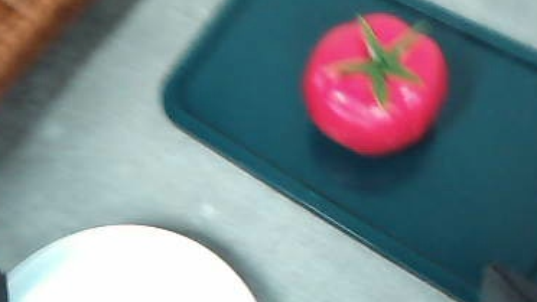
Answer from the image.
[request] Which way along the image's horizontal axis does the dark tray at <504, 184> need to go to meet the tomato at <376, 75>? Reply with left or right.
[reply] Left
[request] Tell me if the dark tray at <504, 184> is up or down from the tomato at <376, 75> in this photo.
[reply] Down
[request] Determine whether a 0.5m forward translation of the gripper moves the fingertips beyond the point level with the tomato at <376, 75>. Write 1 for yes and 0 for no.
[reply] 1
